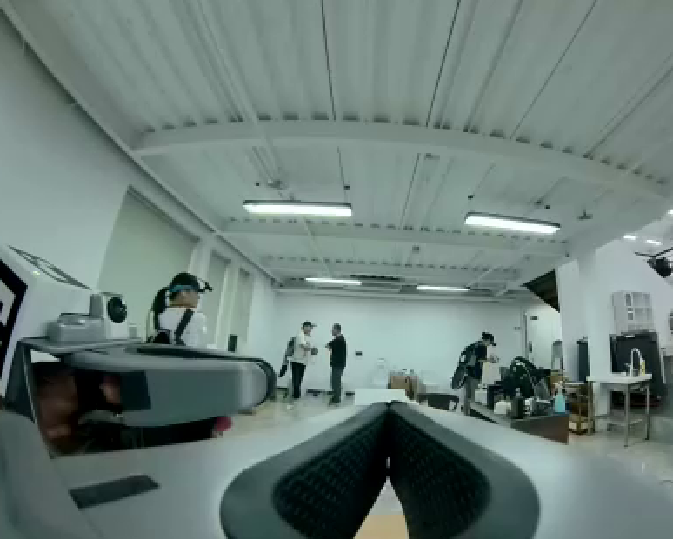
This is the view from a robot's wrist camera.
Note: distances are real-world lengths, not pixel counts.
The distance of the point at [277, 101] from the point at [569, 204] is about 3.25 metres.
The point at [433, 369] and the point at [399, 193] sit about 3.65 metres from each other.
The distance of the point at [259, 292] from the point at [272, 320] is about 0.63 metres.
